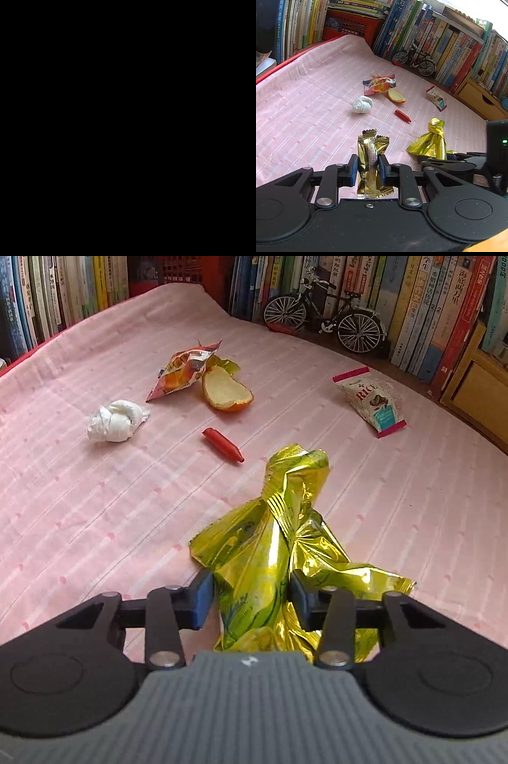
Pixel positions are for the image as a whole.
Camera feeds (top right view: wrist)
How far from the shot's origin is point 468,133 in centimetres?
41.4

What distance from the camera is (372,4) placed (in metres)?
0.383

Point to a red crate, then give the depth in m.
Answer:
(354, 23), 0.447 m

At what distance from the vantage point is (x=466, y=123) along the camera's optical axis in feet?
1.449

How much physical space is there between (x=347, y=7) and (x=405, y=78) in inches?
13.34

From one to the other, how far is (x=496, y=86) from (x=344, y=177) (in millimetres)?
660

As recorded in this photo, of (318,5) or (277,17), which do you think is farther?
(318,5)

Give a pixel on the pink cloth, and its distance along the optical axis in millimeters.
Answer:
[290, 99], 284 millimeters

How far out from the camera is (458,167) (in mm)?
171

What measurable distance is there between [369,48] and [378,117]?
305 mm

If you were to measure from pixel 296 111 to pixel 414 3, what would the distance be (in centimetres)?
47.6

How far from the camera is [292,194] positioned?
57 mm

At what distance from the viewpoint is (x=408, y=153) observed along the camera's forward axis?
301 millimetres

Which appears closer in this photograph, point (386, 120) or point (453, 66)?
point (386, 120)

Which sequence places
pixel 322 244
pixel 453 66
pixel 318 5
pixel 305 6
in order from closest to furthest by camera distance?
pixel 322 244 < pixel 305 6 < pixel 318 5 < pixel 453 66

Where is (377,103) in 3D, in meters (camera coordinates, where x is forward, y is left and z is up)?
(0.358, 0.012, 0.053)

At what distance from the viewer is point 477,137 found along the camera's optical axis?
0.417 m

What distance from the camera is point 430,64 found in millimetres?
508

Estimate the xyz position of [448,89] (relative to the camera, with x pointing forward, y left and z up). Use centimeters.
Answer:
(54.6, -26.8, 14.4)
